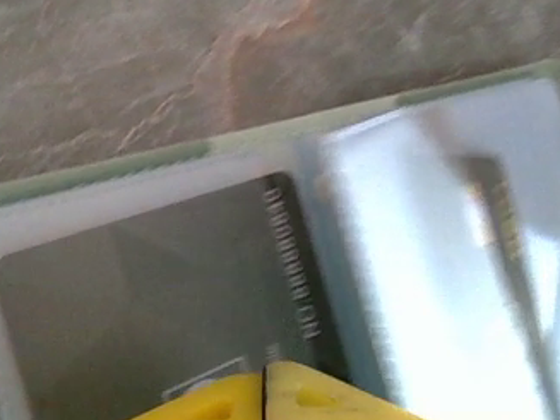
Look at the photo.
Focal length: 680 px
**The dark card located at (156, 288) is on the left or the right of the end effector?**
Left.

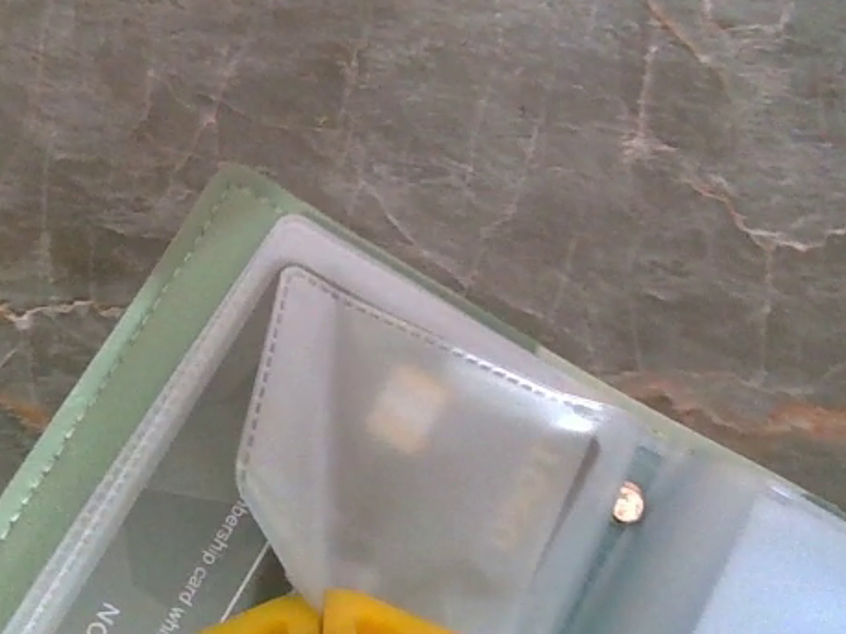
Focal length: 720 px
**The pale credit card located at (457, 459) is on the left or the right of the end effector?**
Right.

